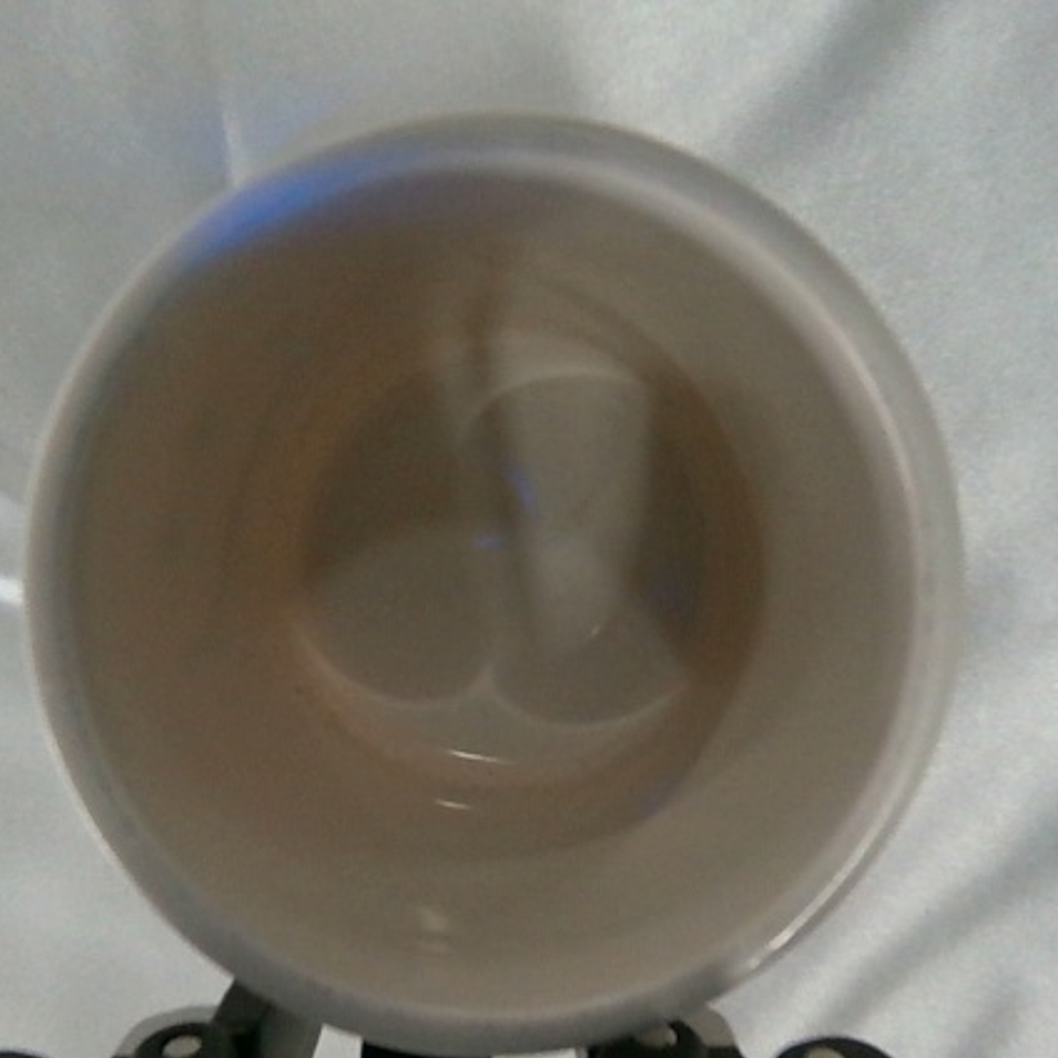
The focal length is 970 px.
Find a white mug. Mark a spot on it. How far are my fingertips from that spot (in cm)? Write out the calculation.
Where the fingertips would meet: at (443, 952), depth ≈ 16.4 cm
White mug: at (491, 571), depth ≈ 16.9 cm
Ahead = object depth - fingertip depth = 16.9 - 16.4 = 0.5 cm
Right of the fingertips ≈ 0.8 cm
Down from the fingertips ≈ -6.5 cm
Straight-line distance = √(ahead² + right² + down²) = √(0.5² + 0.8² + (-6.5)²) = 6.6 cm
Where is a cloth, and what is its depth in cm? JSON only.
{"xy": [1051, 185], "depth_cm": 17.4}
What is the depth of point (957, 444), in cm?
17.9
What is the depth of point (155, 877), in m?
0.104
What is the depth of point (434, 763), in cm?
16.6
